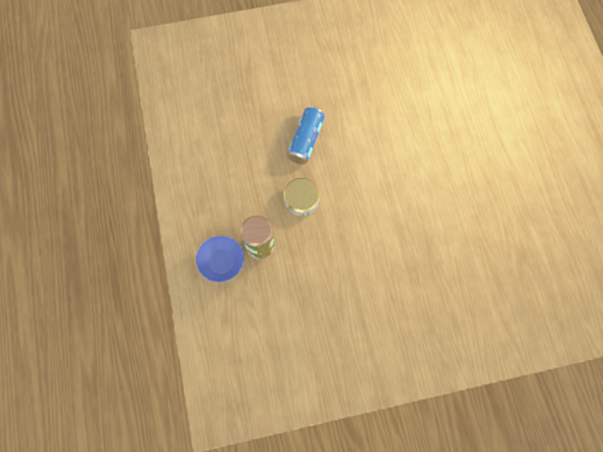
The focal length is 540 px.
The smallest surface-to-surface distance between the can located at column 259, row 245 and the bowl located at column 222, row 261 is 0.9 cm.
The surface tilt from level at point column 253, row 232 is 0°.
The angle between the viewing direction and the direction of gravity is 17°.
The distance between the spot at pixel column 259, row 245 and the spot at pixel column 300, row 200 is 17.6 cm.
